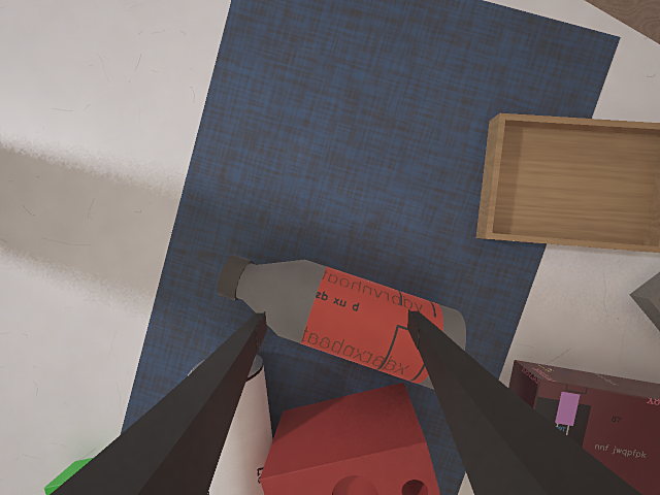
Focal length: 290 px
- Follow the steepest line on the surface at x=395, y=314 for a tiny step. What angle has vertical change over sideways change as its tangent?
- 38 deg.
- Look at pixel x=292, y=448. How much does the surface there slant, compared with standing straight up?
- 0 deg.
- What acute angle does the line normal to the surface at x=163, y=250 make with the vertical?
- 3 deg.
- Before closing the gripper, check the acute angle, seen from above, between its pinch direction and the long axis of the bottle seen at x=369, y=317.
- 19 deg.
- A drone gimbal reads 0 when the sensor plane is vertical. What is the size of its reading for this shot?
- 85 deg.
